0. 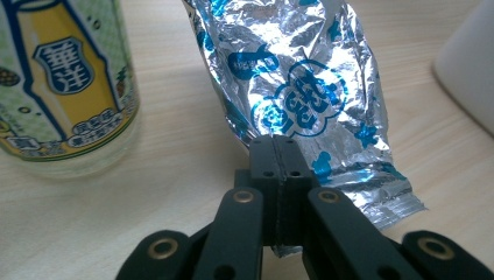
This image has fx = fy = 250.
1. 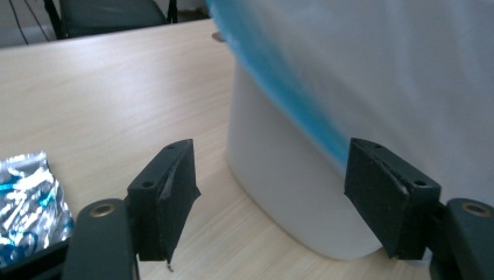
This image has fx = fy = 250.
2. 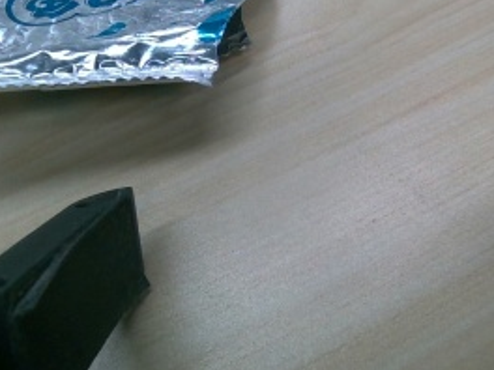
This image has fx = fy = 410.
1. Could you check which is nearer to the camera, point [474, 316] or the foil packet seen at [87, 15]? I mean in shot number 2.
Point [474, 316]
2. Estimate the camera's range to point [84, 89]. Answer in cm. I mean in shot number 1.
31.8 cm
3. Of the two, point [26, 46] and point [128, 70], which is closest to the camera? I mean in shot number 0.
Point [26, 46]
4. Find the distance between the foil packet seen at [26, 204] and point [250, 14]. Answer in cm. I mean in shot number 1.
22.0 cm
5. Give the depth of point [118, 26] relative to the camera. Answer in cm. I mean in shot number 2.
12.8 cm
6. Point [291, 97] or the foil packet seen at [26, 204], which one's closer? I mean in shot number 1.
Point [291, 97]
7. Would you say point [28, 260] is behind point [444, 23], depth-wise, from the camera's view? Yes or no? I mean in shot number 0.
No
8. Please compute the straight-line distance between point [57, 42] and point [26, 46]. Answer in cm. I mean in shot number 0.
0.7 cm
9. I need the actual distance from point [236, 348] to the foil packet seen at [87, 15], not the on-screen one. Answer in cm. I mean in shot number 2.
10.9 cm
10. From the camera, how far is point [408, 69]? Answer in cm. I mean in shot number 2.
12.1 cm
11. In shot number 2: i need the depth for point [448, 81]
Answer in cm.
11.8 cm
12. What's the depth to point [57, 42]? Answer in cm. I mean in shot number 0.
6.7 cm
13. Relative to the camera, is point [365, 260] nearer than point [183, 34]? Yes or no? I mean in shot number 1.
Yes
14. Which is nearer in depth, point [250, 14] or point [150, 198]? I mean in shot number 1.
Point [150, 198]
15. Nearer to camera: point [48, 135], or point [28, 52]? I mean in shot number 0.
Point [28, 52]
